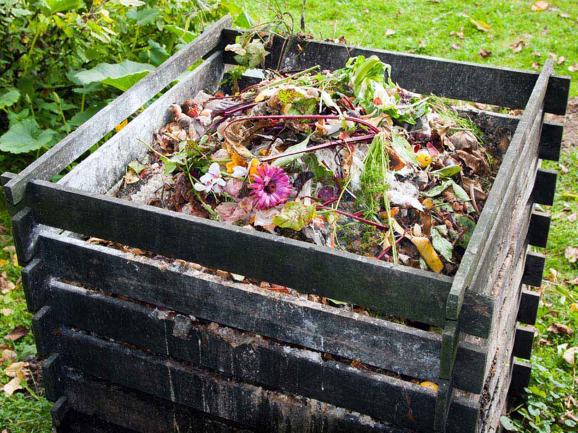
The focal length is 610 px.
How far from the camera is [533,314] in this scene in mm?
3367

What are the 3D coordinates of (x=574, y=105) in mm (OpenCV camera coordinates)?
(2430, -947, 5156)

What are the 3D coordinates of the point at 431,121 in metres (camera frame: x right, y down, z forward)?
(0.64, -0.43, 2.70)

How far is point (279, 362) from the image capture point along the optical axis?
6.45 feet

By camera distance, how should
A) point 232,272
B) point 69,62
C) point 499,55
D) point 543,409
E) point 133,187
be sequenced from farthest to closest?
point 499,55 → point 69,62 → point 543,409 → point 133,187 → point 232,272

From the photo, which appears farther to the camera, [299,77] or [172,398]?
[299,77]

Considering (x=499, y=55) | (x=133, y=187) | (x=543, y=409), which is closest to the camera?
(x=133, y=187)

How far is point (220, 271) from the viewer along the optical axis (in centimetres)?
214

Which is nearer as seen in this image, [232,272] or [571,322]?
[232,272]

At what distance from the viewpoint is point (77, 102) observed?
4.24 metres

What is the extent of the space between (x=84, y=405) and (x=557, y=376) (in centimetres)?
253

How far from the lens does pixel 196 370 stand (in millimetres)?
2129

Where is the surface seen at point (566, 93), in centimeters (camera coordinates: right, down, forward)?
(126, -56, 275)

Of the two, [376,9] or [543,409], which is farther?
[376,9]

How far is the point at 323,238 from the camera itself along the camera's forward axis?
2113 millimetres

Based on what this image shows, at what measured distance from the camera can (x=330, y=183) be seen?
2.26 meters

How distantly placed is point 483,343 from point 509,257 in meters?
0.55

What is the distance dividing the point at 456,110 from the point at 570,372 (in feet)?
5.45

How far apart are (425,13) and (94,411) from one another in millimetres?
5441

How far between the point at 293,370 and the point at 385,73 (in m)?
1.66

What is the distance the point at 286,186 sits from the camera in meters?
2.11

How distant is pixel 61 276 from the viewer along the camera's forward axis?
7.22 ft

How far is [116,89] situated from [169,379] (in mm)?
2678
